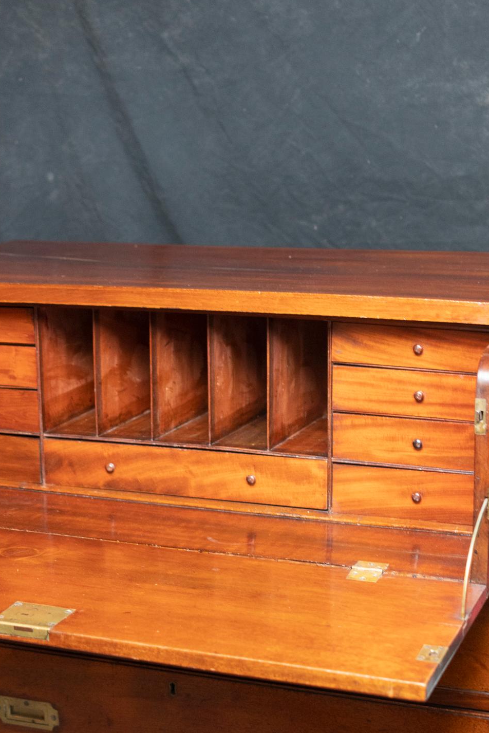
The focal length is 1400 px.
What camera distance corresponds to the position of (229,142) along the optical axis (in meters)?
2.66

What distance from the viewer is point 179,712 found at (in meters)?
2.13

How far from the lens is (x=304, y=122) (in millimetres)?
2591

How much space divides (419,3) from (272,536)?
1.01 m

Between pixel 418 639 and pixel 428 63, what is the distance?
122 centimetres

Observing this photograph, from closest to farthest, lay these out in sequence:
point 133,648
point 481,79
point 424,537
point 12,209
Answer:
point 133,648, point 424,537, point 481,79, point 12,209

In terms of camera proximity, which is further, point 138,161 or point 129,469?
point 138,161

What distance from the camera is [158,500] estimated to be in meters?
2.17

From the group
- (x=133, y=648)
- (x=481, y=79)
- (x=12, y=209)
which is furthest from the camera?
(x=12, y=209)

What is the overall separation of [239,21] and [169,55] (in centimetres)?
15

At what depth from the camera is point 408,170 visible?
2528mm

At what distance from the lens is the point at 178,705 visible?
2127mm

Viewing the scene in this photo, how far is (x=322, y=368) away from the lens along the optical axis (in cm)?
227

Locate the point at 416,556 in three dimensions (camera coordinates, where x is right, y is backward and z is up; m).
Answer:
(0.23, -1.90, -0.26)

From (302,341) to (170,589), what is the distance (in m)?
0.55

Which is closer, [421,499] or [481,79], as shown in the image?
[421,499]

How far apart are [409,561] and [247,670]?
0.41 metres

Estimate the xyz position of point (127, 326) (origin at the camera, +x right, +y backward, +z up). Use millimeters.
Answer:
(-190, -2274, 65)

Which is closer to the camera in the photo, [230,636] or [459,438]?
[230,636]

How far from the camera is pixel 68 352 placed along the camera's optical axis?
2.31 m

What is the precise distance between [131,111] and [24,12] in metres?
0.31

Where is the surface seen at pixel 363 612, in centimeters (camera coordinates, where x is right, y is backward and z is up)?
(14, -169, -30)

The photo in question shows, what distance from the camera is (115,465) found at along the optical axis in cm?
220
